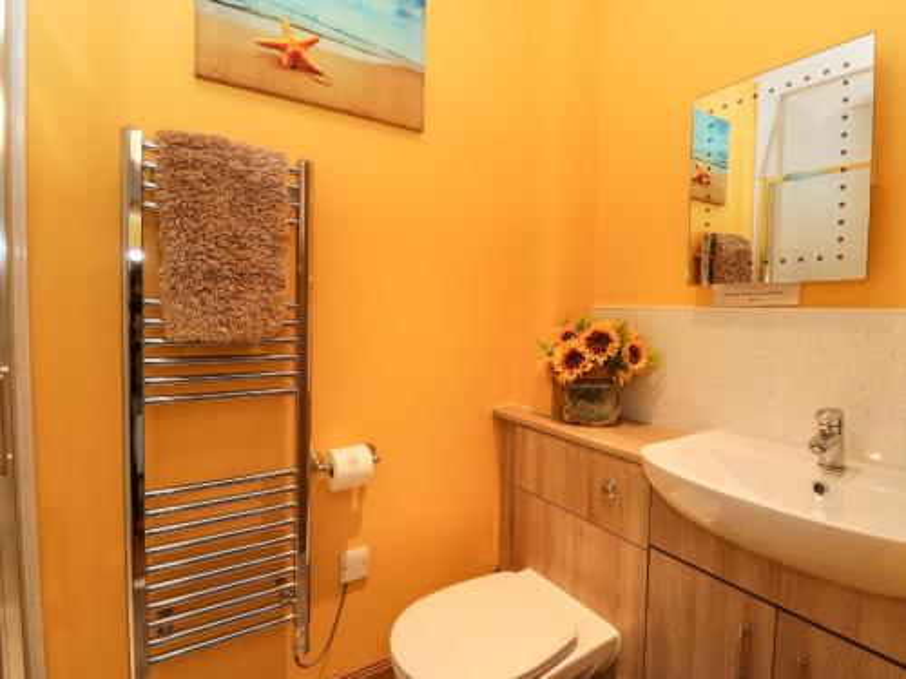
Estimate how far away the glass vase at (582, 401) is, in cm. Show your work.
Endpoints: (552, 401), (622, 401)
Actual size ≈ 20.7 cm
Apparent size = 622 - 552 = 70 px
Focal length ≈ 460 px
Distance from the camera = focal length × actual size / apparent size = 460 × 20.7 / 70 = 136.0 cm
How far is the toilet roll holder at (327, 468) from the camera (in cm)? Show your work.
Endpoints: (309, 465), (378, 455)
Actual size ≈ 18.6 cm
Apparent size = √((378 - 309)² + (465 - 455)²) = 70 px
Distance from the camera = focal length × actual size / apparent size = 460 × 18.6 / 70 = 122.2 cm
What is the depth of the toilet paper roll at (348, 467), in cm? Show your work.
Endpoints: (326, 460), (377, 460)
Actual size ≈ 13.5 cm
Apparent size = 377 - 326 = 51 px
Distance from the camera = focal length × actual size / apparent size = 460 × 13.5 / 51 = 121.8 cm
